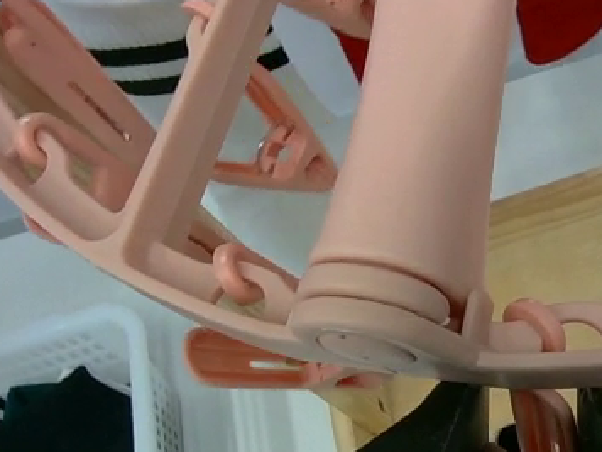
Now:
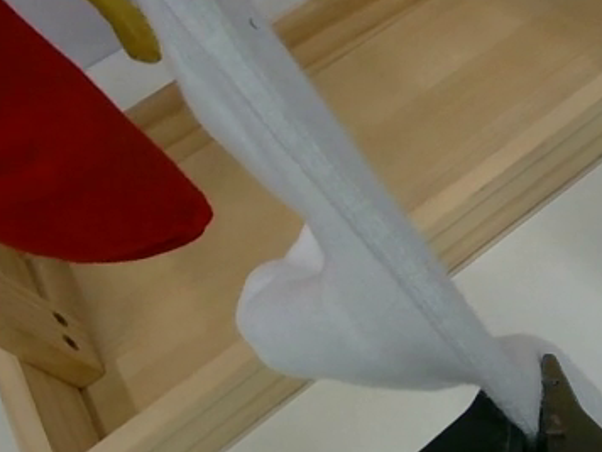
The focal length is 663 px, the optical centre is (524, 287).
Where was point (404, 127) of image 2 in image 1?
out of view
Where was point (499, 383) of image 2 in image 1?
moved
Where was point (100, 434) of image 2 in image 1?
out of view
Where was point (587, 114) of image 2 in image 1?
out of view
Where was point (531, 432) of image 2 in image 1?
on the gripper
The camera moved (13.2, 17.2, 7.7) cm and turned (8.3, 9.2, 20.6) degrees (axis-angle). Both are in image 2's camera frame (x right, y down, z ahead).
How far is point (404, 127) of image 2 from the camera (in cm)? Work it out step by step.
In image 1: out of view, so can't triangulate
Depth by eye: about 46.1 cm
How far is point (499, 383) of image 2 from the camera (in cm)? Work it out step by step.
In image 1: it moved, so can't triangulate
Depth by eye: about 10.5 cm
